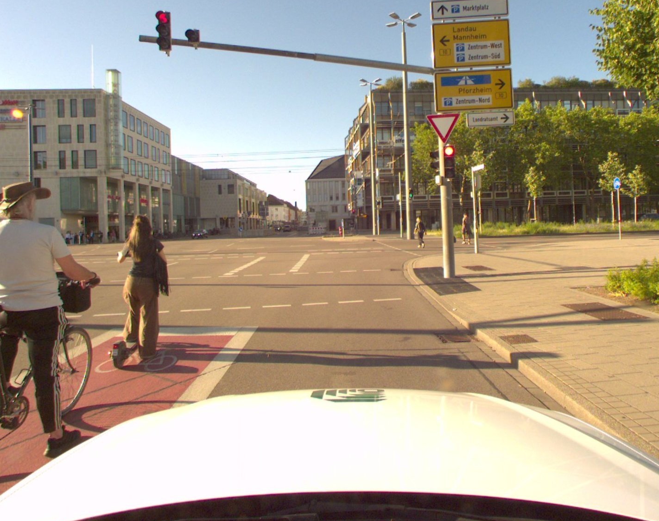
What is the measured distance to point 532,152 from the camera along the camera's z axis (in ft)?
178

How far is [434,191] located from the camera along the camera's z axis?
6136 cm

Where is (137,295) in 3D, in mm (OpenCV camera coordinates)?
(-2164, 375, 5218)

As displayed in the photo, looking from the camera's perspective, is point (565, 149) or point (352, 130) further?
point (352, 130)

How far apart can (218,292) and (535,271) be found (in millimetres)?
7811

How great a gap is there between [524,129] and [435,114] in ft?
210

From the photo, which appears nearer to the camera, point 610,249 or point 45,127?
point 610,249

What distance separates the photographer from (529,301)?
7.58m

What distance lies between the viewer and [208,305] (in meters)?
8.51

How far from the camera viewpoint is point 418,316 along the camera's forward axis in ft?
23.4

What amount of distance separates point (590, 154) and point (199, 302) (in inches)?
2388

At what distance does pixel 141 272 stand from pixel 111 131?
65.6m

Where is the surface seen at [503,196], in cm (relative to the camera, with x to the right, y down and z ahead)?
(2609, -941, 6593)

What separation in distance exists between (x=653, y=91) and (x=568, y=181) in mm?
68932

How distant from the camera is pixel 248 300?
872 cm

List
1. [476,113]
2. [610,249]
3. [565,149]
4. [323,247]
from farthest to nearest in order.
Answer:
[565,149]
[323,247]
[610,249]
[476,113]

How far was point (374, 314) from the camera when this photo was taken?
24.1ft

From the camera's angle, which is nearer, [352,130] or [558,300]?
[558,300]

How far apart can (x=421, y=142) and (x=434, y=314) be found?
51011mm

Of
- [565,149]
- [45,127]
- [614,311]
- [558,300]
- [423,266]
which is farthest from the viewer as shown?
[45,127]

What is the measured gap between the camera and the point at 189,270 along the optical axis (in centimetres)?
1450

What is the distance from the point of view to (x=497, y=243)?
2455 centimetres

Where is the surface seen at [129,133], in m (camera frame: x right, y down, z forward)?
(-31.21, -19.72, 69.78)
